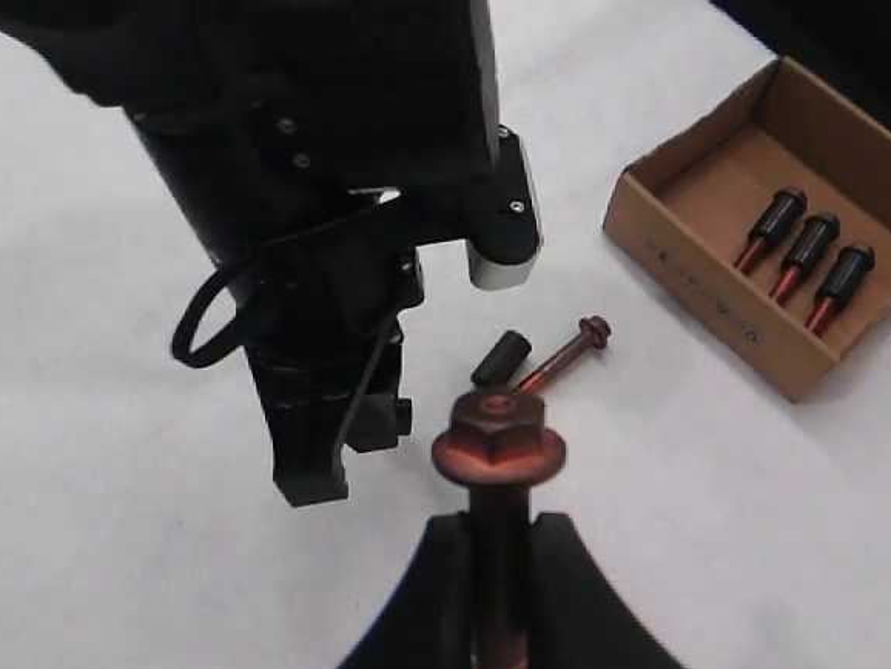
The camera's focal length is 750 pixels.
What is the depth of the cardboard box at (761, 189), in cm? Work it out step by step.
Actual size ≈ 15.3 cm
Endpoints: (693, 125), (888, 307)
Apparent size = √((888 − 693)² + (307 − 125)²) = 267 px
Distance = focal length × actual size / apparent size = 750 × 15.3 / 267 = 43.0 cm
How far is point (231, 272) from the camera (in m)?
0.218
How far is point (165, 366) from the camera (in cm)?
40.9
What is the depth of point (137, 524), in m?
0.370
